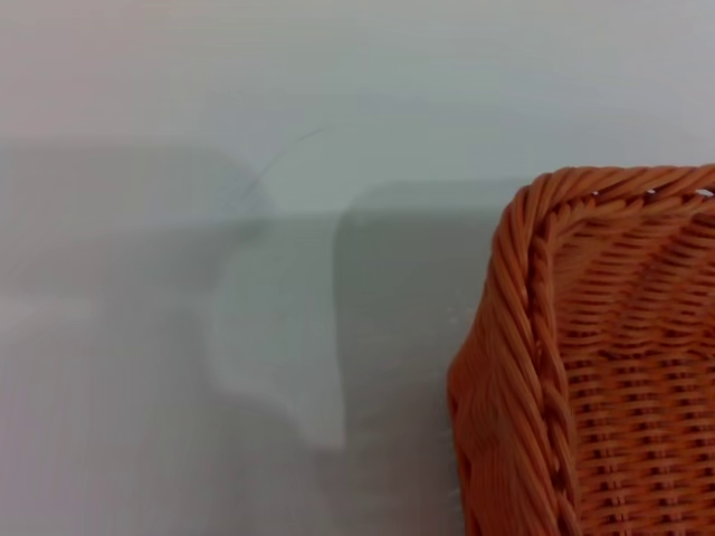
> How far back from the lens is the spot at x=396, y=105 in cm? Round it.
The spot at x=396, y=105 sits about 28 cm away.
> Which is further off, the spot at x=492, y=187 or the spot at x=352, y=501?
Farther: the spot at x=492, y=187
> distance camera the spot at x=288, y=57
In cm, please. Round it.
Close to 27 cm.
